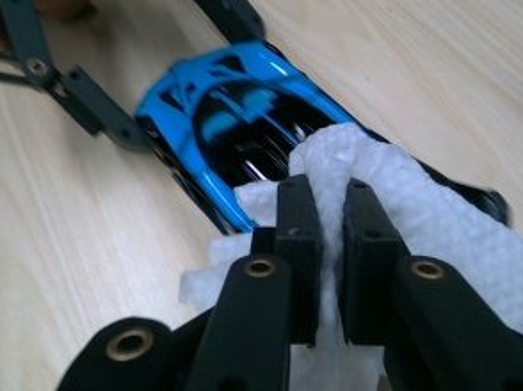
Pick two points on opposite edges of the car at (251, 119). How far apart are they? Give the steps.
Actual size ≈ 6.7 cm
Endpoints: (173, 174), (311, 79)
Size in the image = sqrt((311 - 173)^2 + (174 - 79)^2) = 168 px
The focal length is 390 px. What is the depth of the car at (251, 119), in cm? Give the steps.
Depth = focal length * actual size / size in the image = 390 * 6.7 / 168 = 15.6 cm
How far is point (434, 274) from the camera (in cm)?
6.8
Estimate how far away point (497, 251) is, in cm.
9.7
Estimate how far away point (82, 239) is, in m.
0.150
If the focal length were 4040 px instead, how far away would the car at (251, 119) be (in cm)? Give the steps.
Depth = focal length * actual size / size in the image = 4040 * 6.7 / 168 = 161.1 cm
